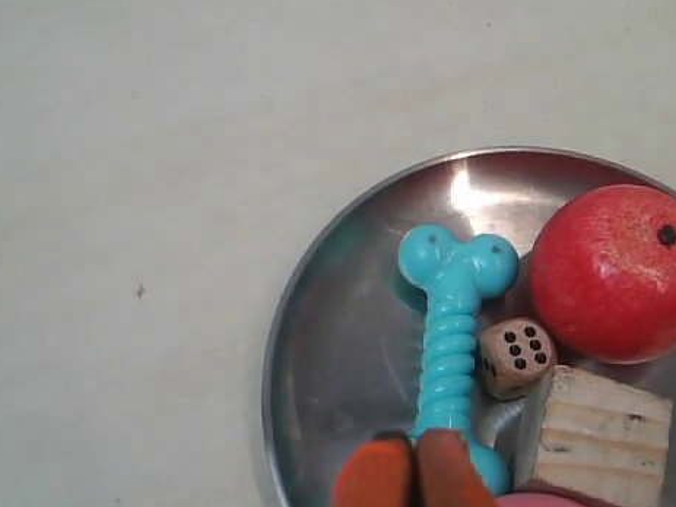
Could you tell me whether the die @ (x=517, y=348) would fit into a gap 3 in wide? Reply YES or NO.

YES

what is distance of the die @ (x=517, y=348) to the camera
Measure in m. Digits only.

0.317

